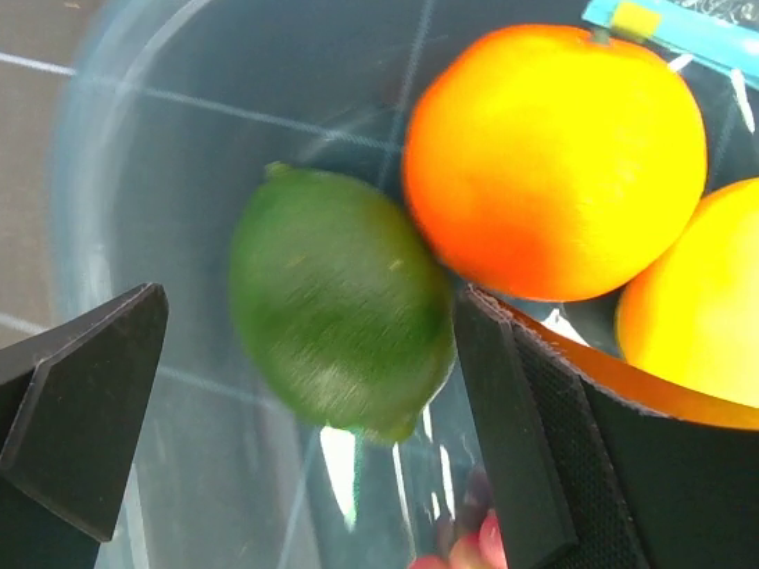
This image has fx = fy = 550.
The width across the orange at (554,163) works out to 8 centimeters.
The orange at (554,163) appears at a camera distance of 13 centimeters.
